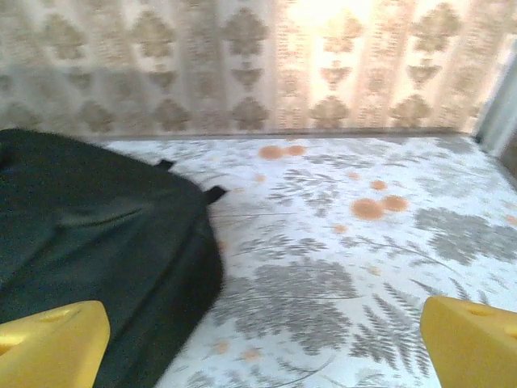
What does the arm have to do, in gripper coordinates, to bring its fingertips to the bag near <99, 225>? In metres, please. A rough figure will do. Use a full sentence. The gripper should go 0.13m to the left, 0.06m down and 0.15m forward.
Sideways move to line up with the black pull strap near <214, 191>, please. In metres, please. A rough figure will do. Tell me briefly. Around 0.06m to the left.
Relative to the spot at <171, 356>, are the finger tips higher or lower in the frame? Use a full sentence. In the frame, the finger tips appear higher than the spot at <171, 356>.
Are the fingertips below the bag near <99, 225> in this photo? Yes.
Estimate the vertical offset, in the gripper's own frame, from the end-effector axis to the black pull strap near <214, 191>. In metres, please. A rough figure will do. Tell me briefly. Move the gripper 0.12m down.
